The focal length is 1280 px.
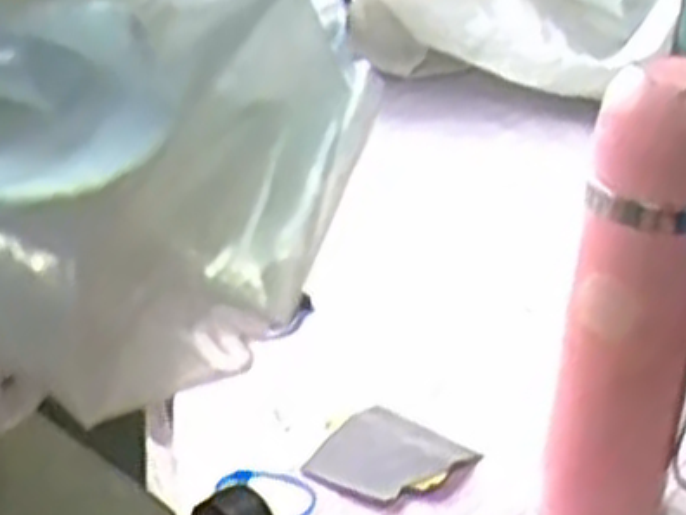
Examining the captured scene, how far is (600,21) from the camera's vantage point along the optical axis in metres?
1.275

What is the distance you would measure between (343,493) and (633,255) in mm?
198

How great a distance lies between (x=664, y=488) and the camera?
670 millimetres

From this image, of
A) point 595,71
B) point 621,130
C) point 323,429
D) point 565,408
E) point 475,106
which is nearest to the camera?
point 621,130

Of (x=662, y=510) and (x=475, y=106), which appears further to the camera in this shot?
(x=475, y=106)

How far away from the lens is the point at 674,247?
1.935ft

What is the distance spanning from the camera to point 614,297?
0.604 m

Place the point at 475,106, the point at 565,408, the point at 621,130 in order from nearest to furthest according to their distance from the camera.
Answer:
the point at 621,130 < the point at 565,408 < the point at 475,106

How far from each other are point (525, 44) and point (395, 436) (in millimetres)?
479

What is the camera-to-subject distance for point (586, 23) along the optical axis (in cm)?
130.4

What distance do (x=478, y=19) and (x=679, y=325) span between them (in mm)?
529

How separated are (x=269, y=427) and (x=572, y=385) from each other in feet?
0.558

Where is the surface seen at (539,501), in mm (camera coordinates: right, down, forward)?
(99, 123, 655)

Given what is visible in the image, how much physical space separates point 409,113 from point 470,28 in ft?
0.499

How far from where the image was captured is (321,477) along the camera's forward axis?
68.6cm

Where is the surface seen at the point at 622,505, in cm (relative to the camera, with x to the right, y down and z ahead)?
(14.2, 12.6, 66.3)

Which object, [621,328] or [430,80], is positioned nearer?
[621,328]

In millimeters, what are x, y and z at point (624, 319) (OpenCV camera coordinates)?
(133, 30, 618)

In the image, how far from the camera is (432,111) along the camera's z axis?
1.255m

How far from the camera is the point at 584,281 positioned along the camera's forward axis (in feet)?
1.974

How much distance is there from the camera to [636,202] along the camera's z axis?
0.573 m
